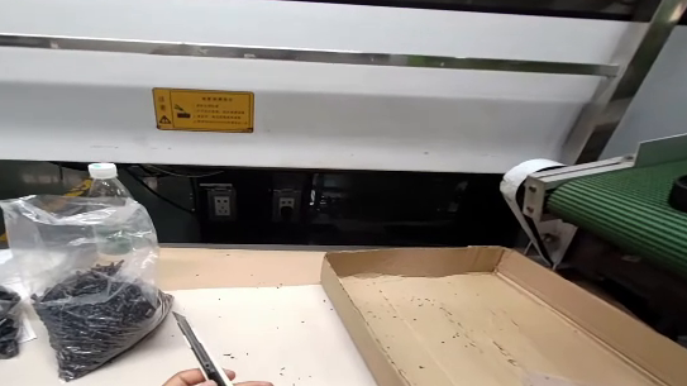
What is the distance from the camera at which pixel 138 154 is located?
24.59 inches

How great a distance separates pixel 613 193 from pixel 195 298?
55.4cm

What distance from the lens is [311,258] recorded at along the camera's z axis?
68.9 cm

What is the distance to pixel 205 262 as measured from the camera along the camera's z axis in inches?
25.14

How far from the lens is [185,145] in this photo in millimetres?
632

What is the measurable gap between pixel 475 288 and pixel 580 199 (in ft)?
0.76

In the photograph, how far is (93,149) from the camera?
623mm

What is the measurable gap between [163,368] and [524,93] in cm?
70.4

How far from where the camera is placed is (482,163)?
0.76 m

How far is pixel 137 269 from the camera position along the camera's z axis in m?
0.42

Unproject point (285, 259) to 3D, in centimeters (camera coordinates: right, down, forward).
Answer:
(-10.3, 15.3, 67.4)

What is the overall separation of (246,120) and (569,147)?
53.1 centimetres

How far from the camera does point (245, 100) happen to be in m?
0.62

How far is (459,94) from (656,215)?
1.105 feet

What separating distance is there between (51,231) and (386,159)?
51.4 cm

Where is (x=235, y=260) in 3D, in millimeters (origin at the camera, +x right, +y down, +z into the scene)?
(-187, 152, 651)

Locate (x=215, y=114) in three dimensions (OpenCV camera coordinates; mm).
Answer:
(-201, -158, 619)

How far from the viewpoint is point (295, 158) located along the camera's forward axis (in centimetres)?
67.8
